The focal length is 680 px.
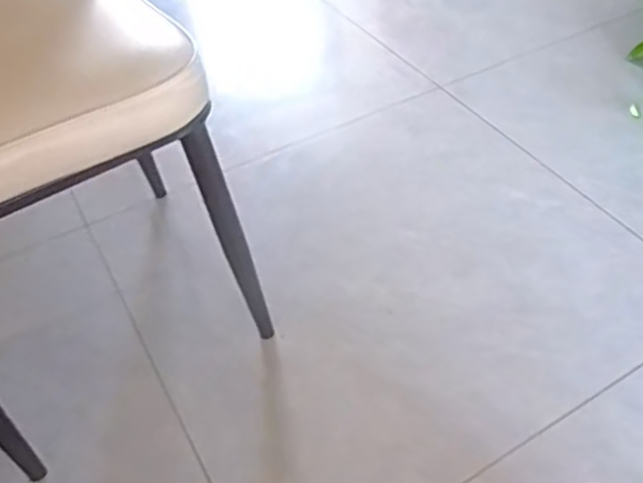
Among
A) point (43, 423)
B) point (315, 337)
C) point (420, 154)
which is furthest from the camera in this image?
point (420, 154)

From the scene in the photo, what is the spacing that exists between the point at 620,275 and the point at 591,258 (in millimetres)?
61

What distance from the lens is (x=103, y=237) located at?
3.273 feet

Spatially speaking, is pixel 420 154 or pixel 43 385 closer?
pixel 43 385

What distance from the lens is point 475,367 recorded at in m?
0.985

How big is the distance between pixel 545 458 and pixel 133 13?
79.7cm

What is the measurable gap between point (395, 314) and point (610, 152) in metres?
0.593

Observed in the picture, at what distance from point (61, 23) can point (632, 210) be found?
97.1 cm

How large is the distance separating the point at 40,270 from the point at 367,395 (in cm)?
48.2

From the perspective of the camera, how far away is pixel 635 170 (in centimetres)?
126.0

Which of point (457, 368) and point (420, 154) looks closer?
point (457, 368)

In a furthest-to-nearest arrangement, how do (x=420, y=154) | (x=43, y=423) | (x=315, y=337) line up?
(x=420, y=154), (x=315, y=337), (x=43, y=423)

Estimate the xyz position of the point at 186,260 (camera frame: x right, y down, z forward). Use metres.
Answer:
(-0.192, 0.029, 1.025)

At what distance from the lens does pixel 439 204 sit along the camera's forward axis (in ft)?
4.165

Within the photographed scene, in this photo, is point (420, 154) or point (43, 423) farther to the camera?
point (420, 154)

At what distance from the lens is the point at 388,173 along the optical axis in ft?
4.465

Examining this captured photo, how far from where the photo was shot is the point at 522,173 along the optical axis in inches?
50.51

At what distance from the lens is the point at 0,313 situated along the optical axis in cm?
96.8

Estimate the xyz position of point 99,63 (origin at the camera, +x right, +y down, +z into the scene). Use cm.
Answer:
(-23.1, -18.8, 76.7)

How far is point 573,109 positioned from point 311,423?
89.8 centimetres

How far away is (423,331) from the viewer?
1041 mm

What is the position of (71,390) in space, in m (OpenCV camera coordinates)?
(-0.335, 0.204, 0.977)

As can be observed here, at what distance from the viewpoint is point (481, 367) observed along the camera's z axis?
38.71 inches
